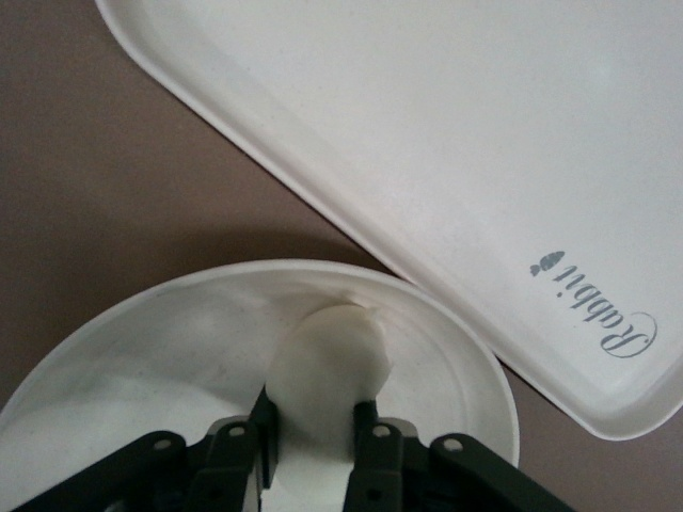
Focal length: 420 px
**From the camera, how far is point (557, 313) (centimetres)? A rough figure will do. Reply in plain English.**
From the viewpoint of this photo, point (557, 313) is 19cm away.

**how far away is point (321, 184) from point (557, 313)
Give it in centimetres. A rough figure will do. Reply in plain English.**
As the crow flies, point (557, 313) to point (321, 184) is 12cm.

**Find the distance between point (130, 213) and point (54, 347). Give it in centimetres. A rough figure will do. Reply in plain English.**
The segment joining point (130, 213) and point (54, 347) has a length of 6cm.

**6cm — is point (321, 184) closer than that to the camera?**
no

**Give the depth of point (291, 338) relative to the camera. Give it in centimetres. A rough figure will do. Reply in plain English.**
Relative to the camera, point (291, 338) sits at a depth of 15cm.

